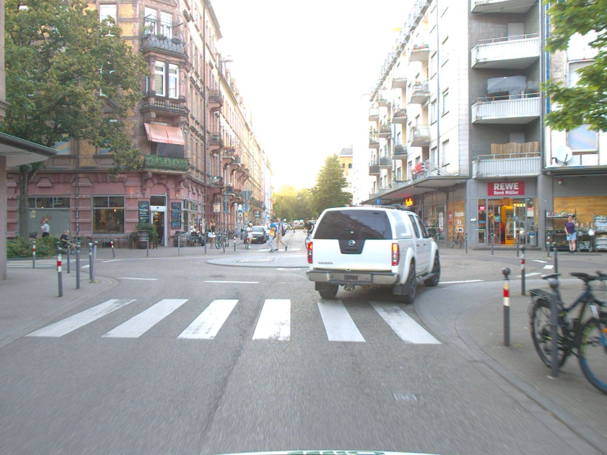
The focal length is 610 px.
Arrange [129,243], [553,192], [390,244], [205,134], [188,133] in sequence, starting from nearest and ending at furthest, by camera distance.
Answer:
1. [390,244]
2. [553,192]
3. [129,243]
4. [188,133]
5. [205,134]

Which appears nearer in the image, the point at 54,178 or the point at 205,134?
the point at 54,178

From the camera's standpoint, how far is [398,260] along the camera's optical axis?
1073cm

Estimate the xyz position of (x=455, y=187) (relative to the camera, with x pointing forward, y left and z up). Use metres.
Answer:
(34.37, -8.53, 2.12)

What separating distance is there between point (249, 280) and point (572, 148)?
20.0 meters

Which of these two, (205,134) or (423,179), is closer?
(423,179)

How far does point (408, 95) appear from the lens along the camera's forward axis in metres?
46.5

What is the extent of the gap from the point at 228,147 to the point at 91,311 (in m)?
52.2

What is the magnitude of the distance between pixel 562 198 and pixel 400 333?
23.3m

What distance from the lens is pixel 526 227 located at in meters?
30.7

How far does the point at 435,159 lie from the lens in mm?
38099

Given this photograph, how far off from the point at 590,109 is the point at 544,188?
20.7 m

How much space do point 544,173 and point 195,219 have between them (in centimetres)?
2636

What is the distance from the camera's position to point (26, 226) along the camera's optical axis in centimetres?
3191

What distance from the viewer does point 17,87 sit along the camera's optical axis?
22.9 meters

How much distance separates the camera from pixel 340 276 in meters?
11.0

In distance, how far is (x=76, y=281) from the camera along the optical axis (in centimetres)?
1603

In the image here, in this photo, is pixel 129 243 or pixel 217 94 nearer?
pixel 129 243

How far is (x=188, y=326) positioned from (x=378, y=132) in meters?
58.0

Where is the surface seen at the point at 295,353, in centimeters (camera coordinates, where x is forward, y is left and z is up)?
(719, 10, -141)

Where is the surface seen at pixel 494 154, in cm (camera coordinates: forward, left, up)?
(3065, -954, 346)

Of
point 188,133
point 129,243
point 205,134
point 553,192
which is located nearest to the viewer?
point 553,192

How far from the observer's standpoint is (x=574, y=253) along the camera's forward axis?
25823 millimetres
